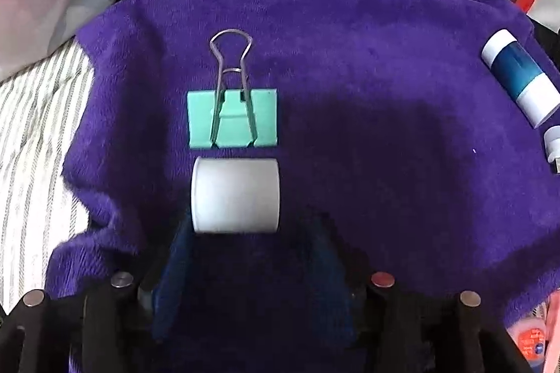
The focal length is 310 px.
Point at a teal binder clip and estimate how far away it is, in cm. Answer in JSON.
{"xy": [225, 117], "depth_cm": 13.8}
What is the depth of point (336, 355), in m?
0.10
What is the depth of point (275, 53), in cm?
17.9
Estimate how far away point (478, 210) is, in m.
0.13
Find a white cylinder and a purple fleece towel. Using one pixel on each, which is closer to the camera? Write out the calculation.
White cylinder: pixel (233, 193), depth ≈ 10.5 cm
Purple fleece towel: pixel (402, 137), depth ≈ 15.1 cm
Depths: 10.5 < 15.1
Closer: white cylinder
